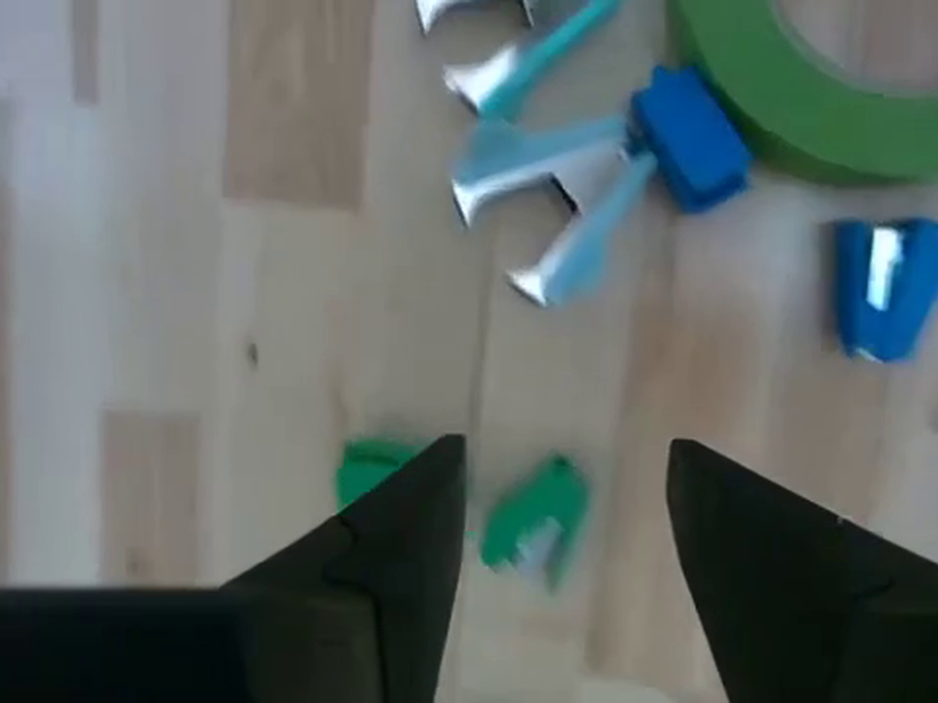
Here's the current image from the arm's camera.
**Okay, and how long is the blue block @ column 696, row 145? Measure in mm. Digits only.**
40

